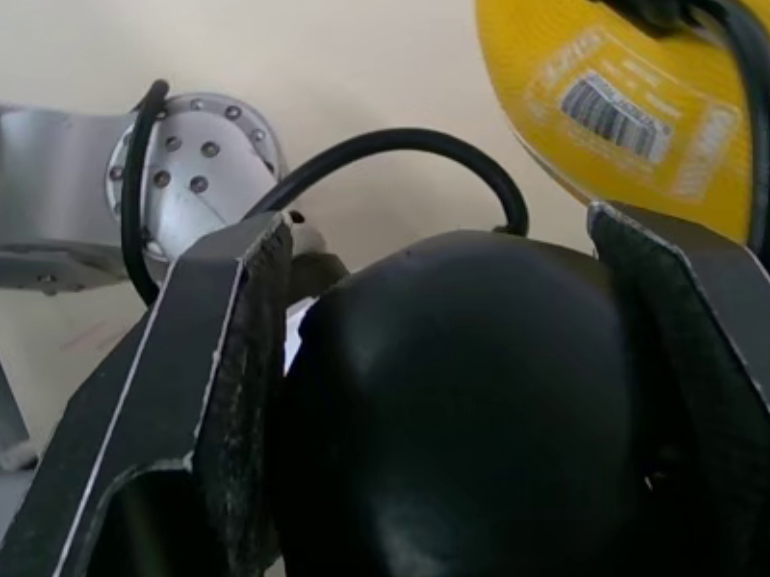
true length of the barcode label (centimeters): 3.2
